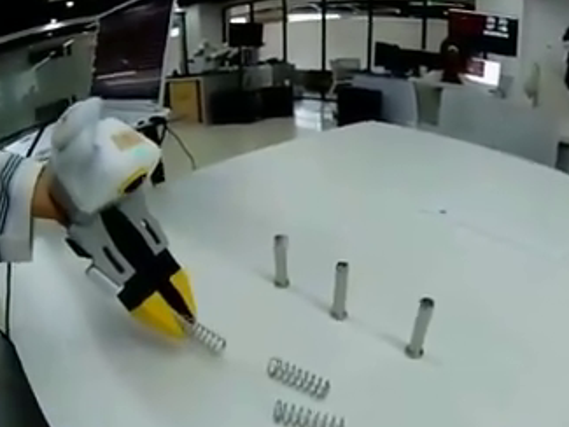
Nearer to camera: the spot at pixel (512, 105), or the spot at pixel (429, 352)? the spot at pixel (429, 352)
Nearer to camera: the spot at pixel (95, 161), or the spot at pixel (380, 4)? the spot at pixel (95, 161)
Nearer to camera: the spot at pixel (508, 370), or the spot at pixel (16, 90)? the spot at pixel (508, 370)
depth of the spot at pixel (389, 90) 444.3 cm
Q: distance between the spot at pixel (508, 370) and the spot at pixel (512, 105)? 112.1 cm
